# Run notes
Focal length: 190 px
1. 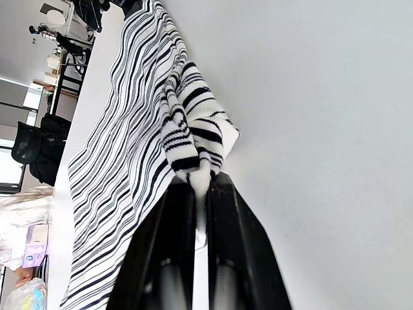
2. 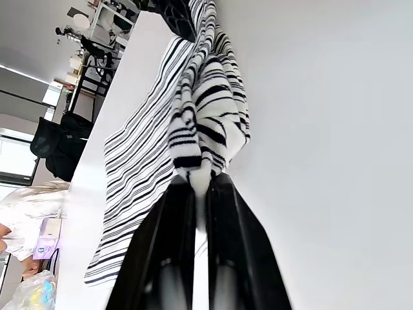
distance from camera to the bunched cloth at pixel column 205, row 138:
9.8 cm
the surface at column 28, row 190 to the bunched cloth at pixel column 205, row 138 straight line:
128.6 cm
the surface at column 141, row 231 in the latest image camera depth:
6.3 cm
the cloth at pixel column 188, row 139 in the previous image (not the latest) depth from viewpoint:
9.1 cm
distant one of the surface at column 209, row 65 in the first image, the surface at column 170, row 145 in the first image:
the surface at column 209, row 65 in the first image
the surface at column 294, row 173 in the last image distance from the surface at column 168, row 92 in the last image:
21.0 cm
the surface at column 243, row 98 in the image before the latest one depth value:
11.3 cm
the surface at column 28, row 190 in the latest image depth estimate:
99.0 cm
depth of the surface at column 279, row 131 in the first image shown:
10.2 cm
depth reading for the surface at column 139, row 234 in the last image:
6.2 cm
